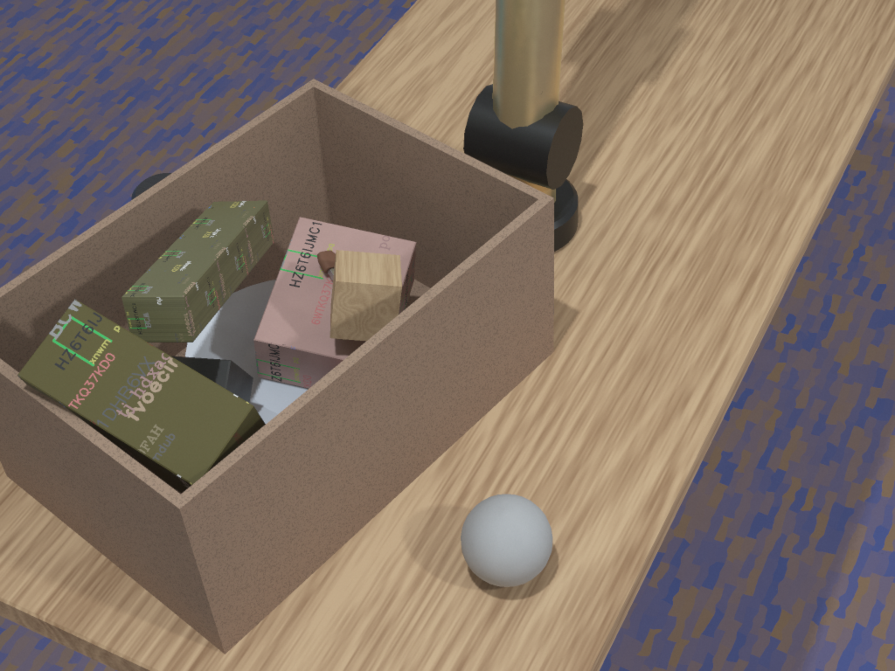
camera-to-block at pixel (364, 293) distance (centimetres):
104.9
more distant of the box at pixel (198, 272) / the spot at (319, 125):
spot at (319, 125)
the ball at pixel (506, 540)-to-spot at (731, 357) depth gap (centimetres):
19.2
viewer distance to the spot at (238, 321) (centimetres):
117.9
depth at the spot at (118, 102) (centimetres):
310.1
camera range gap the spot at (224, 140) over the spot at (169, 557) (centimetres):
18.8
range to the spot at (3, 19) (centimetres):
336.6
